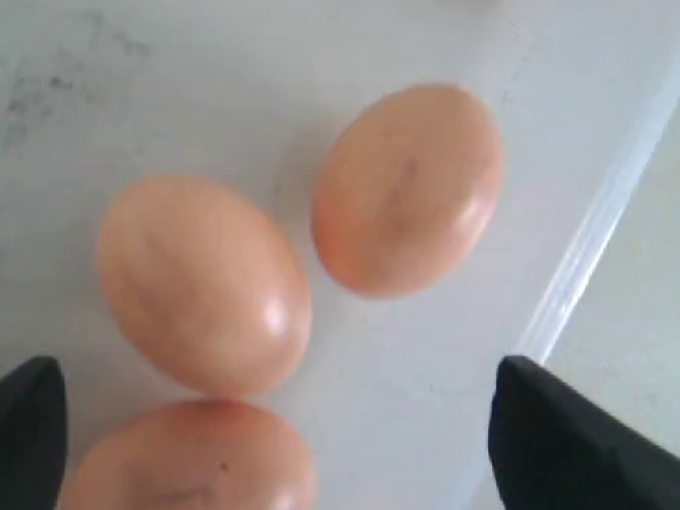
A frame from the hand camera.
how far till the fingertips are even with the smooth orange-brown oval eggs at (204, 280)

1.0 in

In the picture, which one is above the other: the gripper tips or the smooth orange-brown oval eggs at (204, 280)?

the smooth orange-brown oval eggs at (204, 280)

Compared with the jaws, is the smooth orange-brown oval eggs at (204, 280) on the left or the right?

left

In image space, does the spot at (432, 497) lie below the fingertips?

yes

